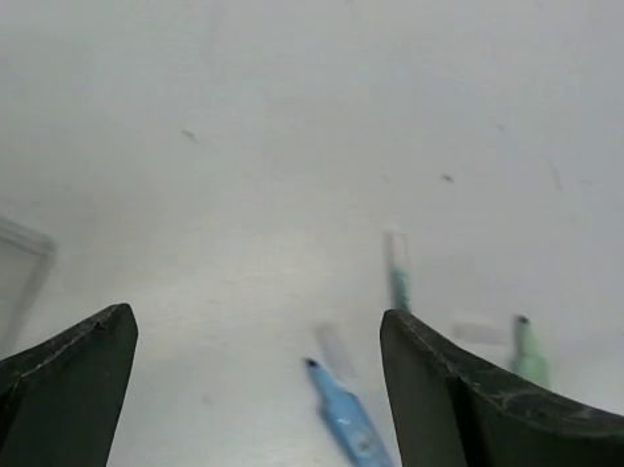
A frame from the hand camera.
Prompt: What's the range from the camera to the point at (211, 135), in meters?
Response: 0.36 m

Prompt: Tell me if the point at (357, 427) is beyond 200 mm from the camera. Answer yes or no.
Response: yes

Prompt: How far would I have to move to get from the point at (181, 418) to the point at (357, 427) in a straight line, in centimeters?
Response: 12 cm

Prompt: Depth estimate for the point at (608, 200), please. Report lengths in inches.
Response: 19 in

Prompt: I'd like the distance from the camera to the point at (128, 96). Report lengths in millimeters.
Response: 346 mm

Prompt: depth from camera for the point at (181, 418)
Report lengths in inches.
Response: 13 in

